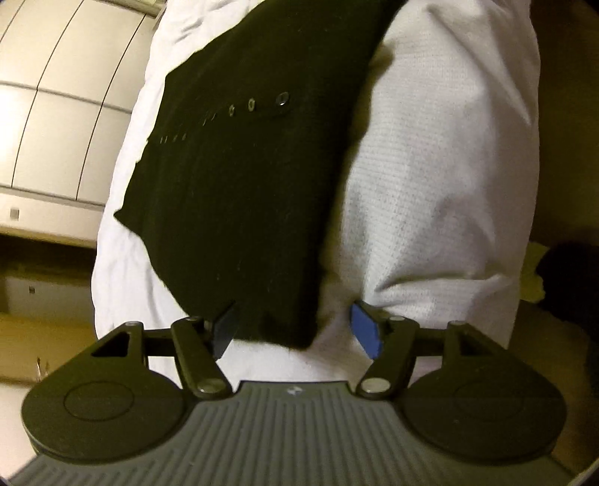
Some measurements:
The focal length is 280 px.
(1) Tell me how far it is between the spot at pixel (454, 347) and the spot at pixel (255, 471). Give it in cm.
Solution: Around 7.1 centimeters.
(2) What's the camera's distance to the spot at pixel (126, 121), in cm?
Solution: The spot at pixel (126, 121) sits about 157.8 centimeters away.
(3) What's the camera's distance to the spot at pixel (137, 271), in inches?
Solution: 15.7 inches or so.
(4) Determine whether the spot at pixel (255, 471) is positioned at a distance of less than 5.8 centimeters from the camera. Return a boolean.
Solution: true
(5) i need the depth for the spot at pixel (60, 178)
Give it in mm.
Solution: 1353 millimeters or so.
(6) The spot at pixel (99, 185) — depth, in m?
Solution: It's about 1.548 meters away.
